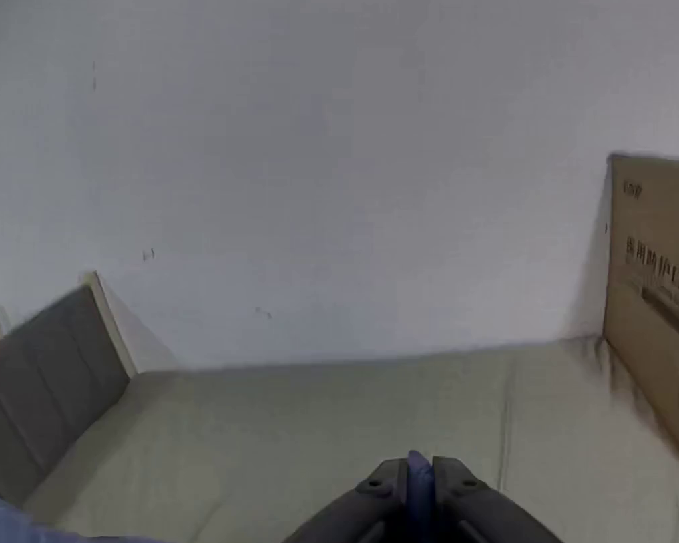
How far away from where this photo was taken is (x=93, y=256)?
1.105 meters

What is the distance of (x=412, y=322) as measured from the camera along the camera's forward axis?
3.142 feet

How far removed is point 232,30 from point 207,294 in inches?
27.56

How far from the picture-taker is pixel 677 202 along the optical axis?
47.0 cm

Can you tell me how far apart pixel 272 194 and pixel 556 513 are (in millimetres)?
889

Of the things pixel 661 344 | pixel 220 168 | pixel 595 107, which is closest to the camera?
pixel 661 344

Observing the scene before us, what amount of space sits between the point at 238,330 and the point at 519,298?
779 millimetres

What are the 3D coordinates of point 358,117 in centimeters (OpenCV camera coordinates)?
(3.2, -35.0, 82.4)

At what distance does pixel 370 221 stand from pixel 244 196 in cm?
32.5

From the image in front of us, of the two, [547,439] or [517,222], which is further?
[517,222]

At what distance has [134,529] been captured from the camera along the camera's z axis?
0.557 meters

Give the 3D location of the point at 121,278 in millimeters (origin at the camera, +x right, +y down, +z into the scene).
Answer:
(-702, 6, 1106)

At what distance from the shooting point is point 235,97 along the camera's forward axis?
86.4 centimetres

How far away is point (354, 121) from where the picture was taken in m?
0.828

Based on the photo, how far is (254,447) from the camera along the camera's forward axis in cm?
74.4

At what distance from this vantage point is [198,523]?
0.562 metres

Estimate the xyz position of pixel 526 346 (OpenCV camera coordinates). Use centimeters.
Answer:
(48.1, 19.3, 88.4)

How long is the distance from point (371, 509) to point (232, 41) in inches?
39.59

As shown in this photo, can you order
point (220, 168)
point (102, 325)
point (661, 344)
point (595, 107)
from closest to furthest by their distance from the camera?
point (661, 344) < point (595, 107) < point (220, 168) < point (102, 325)

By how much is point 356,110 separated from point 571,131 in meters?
0.496

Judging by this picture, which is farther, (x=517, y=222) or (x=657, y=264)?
(x=517, y=222)

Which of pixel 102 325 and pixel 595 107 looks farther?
pixel 102 325

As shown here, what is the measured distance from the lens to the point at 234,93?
0.860 meters
